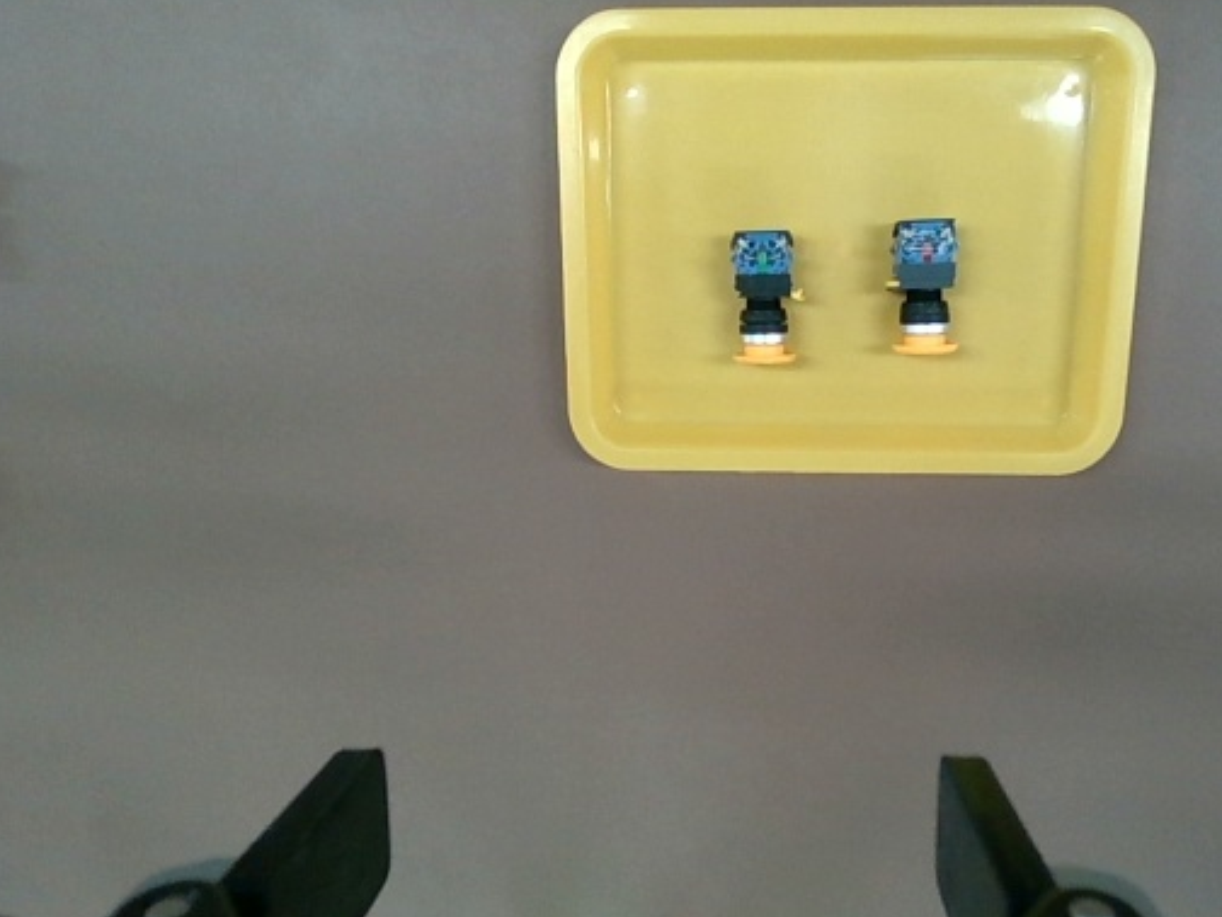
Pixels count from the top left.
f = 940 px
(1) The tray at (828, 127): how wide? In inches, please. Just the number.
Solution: 13
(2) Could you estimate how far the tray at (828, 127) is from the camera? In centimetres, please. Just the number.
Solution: 55
